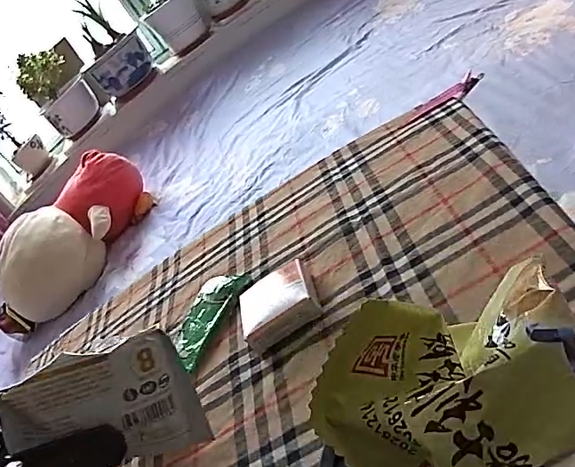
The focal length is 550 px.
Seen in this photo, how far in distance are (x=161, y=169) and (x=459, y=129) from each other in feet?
4.225

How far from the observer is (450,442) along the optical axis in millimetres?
89

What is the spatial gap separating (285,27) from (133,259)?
1.042 meters

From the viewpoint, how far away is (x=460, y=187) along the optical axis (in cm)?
34.7

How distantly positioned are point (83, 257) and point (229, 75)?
840 millimetres

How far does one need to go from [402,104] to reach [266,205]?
2.150 feet

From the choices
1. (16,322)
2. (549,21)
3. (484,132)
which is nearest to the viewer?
(484,132)

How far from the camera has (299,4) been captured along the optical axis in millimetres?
1924

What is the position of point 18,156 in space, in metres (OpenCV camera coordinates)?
(-1.013, -0.302, 1.849)

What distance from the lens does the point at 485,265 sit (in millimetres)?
279

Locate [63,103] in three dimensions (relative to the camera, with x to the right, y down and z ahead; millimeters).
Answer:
(-815, -467, 1807)

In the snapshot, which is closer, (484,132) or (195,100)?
(484,132)

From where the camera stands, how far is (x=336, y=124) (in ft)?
3.813

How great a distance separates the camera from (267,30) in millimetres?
1912

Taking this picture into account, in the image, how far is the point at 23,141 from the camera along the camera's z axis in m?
1.890

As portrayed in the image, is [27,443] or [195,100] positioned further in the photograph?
[195,100]

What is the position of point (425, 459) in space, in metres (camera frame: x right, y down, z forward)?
(0.024, 0.041, 0.092)

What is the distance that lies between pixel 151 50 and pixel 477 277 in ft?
6.468

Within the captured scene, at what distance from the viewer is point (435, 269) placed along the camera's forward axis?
0.991 ft

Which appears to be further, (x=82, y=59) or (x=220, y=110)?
(x=82, y=59)

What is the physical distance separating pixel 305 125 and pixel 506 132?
539mm

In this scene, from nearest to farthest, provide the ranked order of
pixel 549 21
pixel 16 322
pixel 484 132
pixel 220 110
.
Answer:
pixel 484 132 → pixel 549 21 → pixel 16 322 → pixel 220 110

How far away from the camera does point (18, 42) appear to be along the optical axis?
1802 mm
